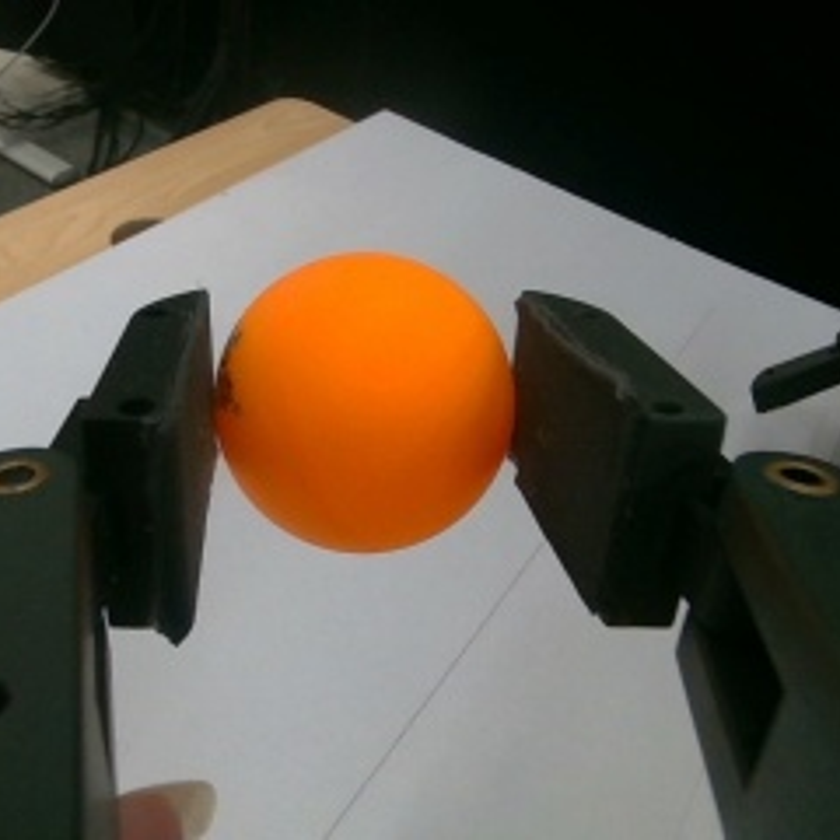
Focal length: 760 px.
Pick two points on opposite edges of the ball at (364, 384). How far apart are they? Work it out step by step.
Actual span ≈ 4.5 cm
Opposite edges: (364, 253), (364, 551)
Span in the image = 551 − 253 = 298 px
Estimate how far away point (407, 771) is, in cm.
26.3
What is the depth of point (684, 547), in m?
0.084
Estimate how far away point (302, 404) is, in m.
0.105
